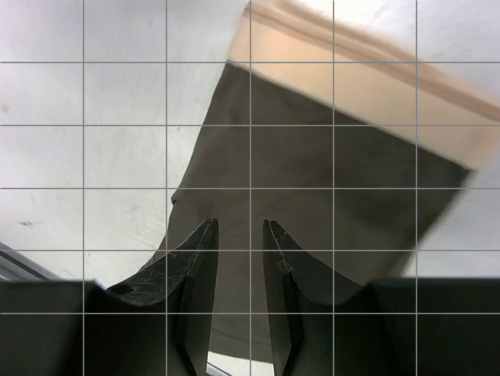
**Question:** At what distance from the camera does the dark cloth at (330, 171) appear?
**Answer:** 21.4cm

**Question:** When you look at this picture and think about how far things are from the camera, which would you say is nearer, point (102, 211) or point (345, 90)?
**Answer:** point (345, 90)

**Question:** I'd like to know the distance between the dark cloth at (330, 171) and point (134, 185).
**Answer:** 14.8cm

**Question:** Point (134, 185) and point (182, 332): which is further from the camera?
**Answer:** point (134, 185)

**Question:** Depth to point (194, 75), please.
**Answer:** 22.5cm

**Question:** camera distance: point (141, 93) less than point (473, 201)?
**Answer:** no

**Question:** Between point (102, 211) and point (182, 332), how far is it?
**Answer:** 24.5cm

